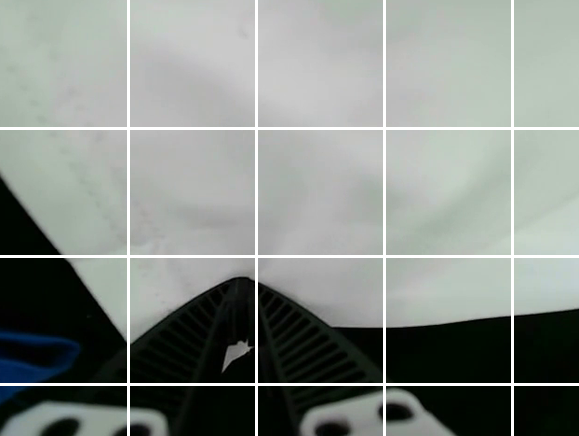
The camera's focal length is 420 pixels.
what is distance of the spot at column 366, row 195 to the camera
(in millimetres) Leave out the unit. 128
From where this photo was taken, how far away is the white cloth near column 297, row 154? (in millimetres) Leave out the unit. 119
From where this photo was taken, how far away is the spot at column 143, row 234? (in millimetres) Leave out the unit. 130
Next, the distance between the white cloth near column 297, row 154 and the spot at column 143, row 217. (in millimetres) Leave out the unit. 50
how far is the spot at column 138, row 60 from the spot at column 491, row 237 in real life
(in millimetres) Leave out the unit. 122
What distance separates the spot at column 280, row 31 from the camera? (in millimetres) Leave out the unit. 106
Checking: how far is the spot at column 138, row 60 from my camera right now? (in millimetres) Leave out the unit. 107
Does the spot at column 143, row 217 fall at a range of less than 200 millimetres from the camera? Yes.
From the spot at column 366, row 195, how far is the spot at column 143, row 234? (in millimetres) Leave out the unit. 69
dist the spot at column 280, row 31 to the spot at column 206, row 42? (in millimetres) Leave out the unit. 19
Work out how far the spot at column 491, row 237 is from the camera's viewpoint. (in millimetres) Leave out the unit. 145
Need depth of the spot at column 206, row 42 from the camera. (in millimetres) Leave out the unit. 106
